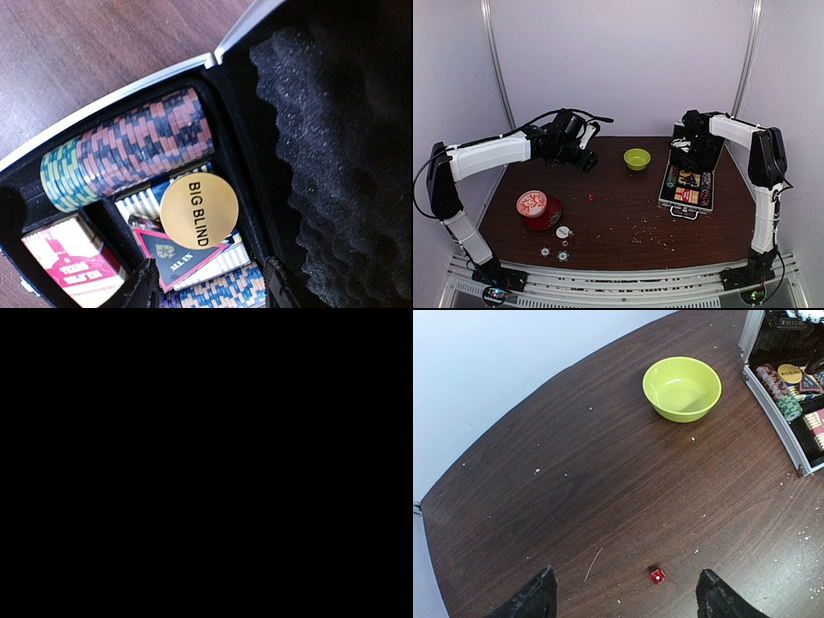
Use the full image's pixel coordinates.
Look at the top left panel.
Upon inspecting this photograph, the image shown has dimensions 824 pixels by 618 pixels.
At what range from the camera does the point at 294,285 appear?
6.4cm

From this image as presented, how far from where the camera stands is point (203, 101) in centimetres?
10.5

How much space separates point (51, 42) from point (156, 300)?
0.566ft

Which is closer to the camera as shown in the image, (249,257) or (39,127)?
(39,127)

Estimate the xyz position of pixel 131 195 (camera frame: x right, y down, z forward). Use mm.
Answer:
(-48, 26, 125)

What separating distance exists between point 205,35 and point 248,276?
0.588ft

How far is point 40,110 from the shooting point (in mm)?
122

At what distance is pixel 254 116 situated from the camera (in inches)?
4.16

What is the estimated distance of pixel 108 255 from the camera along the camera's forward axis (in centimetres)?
13.6

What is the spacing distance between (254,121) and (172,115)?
4.0 centimetres

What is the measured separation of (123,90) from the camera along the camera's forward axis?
0.103 m

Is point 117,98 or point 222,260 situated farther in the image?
point 222,260

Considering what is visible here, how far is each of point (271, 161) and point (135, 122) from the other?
2.88 inches

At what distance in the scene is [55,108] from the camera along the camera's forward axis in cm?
12.5

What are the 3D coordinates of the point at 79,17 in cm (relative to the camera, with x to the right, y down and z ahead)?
(-8.9, -9.3, 11.2)

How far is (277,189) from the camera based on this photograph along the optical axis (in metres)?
0.119

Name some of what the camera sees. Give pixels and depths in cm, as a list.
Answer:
- round gold BIG BLIND button [199,210]: 12.3 cm
